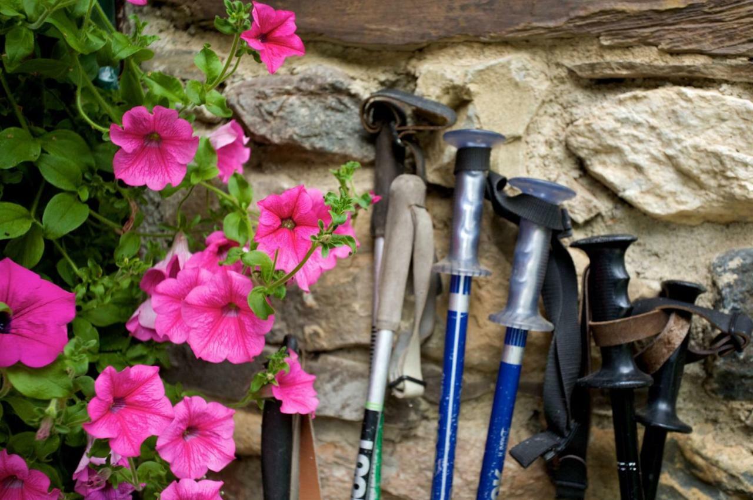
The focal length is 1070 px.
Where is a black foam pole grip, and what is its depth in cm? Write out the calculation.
Pixel: (385, 177)
Opposite edges: (377, 237), (389, 124)
Apparent size = sqrt((389 - 377)^2 + (237 - 124)^2) = 114 px
True size ≈ 10.7 cm
Distance from the camera = focal length * true size / apparent size = 1070 * 10.7 / 114 = 100.4 cm
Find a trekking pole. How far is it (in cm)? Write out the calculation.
Pixel: (387, 311)
Opposite edges: (358, 499), (410, 176)
Apparent size = sqrt((410 - 358)^2 + (499 - 176)^2) = 327 px
True size ≈ 29.4 cm
Distance from the camera = focal length * true size / apparent size = 1070 * 29.4 / 327 = 96.2 cm
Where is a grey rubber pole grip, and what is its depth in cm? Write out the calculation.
Pixel: (397, 249)
Opposite edges: (386, 328), (409, 174)
Apparent size = sqrt((409 - 386)^2 + (328 - 174)^2) = 156 px
True size ≈ 14.2 cm
Distance from the camera = focal length * true size / apparent size = 1070 * 14.2 / 156 = 97.4 cm
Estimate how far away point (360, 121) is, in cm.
102.8
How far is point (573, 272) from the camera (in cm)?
96.2
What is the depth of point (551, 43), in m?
0.98
